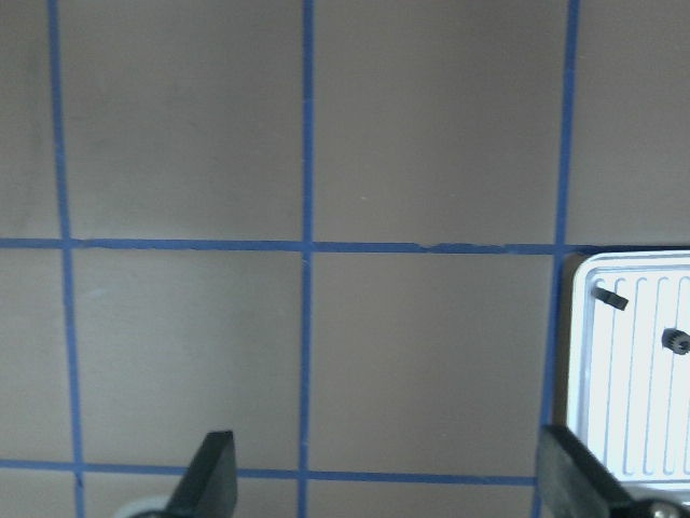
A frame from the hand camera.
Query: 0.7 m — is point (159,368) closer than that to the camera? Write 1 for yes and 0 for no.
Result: 1
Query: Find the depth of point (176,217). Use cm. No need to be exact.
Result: 48 cm, roughly.
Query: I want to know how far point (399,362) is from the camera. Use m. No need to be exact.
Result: Around 0.49 m.
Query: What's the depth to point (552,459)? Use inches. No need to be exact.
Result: I'd say 5 in.
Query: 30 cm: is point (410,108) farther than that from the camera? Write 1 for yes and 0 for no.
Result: 1
